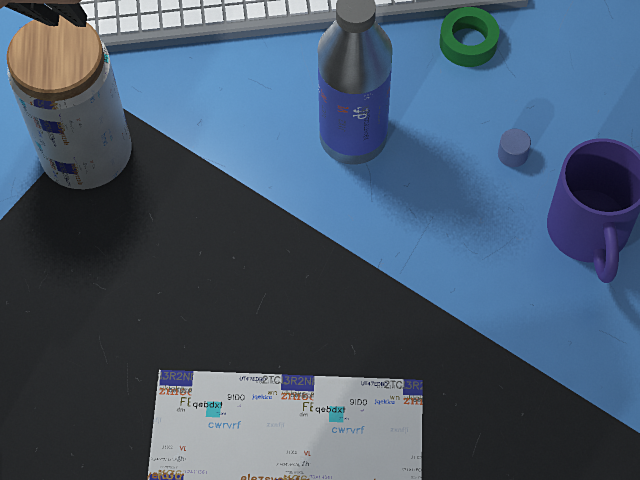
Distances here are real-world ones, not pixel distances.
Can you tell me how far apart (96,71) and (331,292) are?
0.853 feet

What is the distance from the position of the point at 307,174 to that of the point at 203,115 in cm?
10.9

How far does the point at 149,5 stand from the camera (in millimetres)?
1230

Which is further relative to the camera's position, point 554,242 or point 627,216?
point 554,242

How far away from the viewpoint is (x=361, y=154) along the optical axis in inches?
45.61

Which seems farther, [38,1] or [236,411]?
[236,411]

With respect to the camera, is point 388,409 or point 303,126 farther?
point 303,126

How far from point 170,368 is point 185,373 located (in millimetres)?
13

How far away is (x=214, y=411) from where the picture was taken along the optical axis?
1.073 meters

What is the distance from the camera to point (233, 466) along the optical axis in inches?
41.43

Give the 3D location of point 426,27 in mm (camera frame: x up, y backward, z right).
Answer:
(192, -1236, 96)

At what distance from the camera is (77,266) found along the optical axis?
1131 mm

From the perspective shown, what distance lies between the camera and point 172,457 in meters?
1.056

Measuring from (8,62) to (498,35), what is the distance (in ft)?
1.415

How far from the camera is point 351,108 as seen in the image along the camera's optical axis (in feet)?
3.584

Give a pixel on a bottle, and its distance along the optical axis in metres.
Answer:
(354, 84), 1.061 metres

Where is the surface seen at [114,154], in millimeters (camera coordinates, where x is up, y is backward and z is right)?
(71, -1136, -171)

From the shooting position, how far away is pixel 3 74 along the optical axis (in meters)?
1.218
